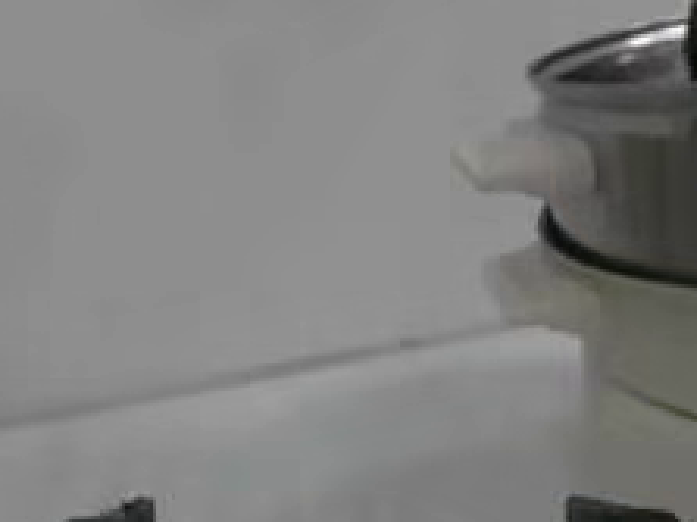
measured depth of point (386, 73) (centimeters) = 73
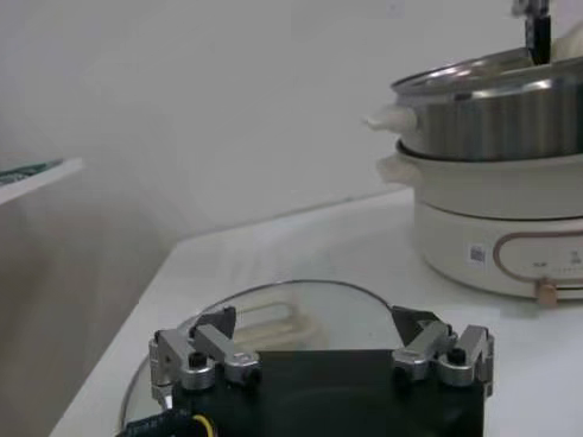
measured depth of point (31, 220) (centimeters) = 80
